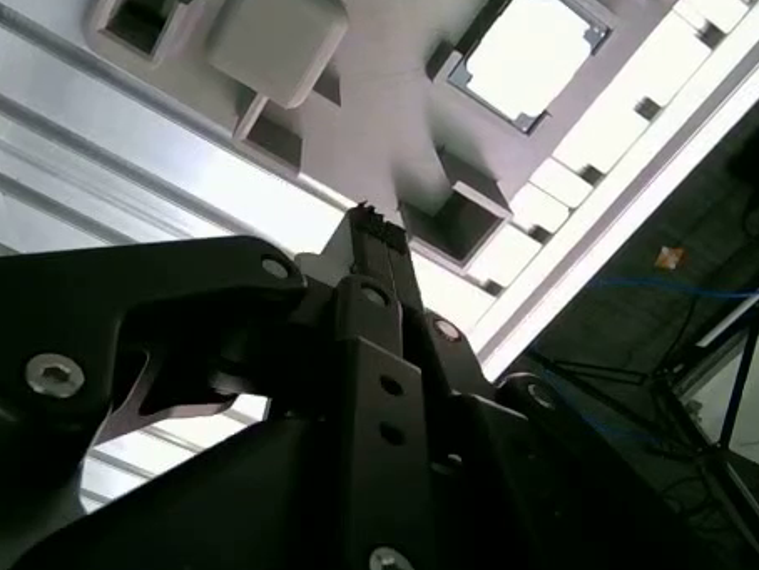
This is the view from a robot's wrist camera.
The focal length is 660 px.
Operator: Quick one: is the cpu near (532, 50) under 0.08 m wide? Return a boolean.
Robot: True
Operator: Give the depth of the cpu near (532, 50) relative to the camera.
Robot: About 28.4 cm.
